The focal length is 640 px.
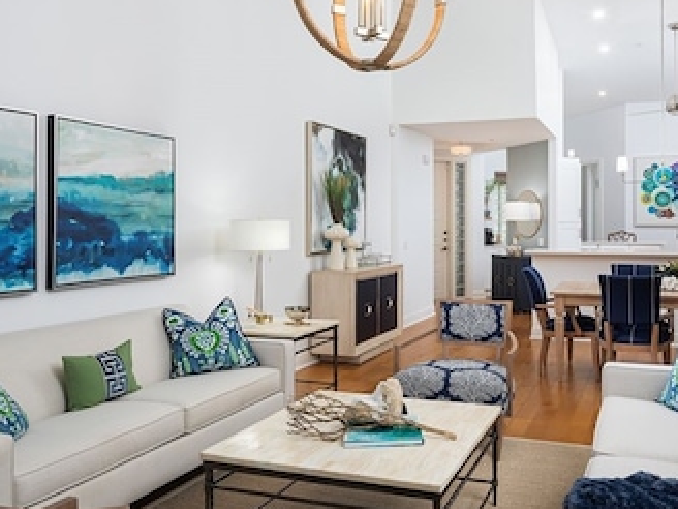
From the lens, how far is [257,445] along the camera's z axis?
8.53 feet

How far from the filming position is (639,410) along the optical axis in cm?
277

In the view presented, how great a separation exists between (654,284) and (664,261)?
63.8 inches

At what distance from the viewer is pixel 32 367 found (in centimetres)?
324

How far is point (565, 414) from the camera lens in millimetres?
4233

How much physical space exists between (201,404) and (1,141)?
161 cm

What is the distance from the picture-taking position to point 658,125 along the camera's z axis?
11.4m

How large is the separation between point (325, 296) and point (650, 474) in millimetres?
4031

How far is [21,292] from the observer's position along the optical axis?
11.5 feet

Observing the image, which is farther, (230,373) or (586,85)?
(586,85)

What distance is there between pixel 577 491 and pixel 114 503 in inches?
77.1

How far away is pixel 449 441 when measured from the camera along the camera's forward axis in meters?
2.53

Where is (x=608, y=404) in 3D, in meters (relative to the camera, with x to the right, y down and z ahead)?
(1.27, 0.70, 2.89)

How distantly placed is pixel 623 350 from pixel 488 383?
10.2ft

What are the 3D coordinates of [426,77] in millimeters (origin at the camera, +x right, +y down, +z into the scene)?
(1002, -1974, 7037)

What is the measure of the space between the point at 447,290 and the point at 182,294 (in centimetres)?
612

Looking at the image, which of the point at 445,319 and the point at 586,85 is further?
the point at 586,85

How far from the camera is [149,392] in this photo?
3568mm

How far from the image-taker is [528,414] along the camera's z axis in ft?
14.0

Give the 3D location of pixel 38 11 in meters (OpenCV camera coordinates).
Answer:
(-1.53, -1.27, 3.55)

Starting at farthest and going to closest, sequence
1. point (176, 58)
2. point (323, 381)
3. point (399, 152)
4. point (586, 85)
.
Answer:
point (586, 85) > point (399, 152) > point (323, 381) > point (176, 58)

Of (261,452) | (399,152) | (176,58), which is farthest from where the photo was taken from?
(399,152)

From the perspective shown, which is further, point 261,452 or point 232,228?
point 232,228
